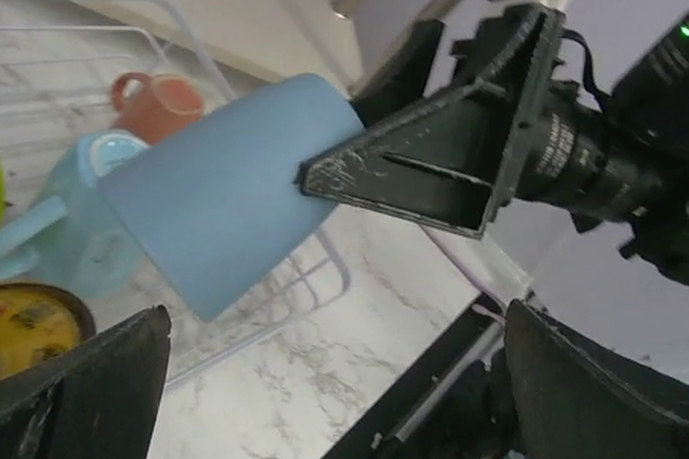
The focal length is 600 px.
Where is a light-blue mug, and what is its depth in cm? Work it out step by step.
Position in the image: (209, 201)
Edges: (147, 256), (350, 108)
Size in the image = sqrt((350 - 147)^2 + (256 - 108)^2) = 251 px
Actual size ≈ 10.3 cm
Distance = focal length * actual size / size in the image = 600 * 10.3 / 251 = 24.6 cm
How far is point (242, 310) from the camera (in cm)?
54.1
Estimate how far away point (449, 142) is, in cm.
25.4
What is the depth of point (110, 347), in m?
0.113
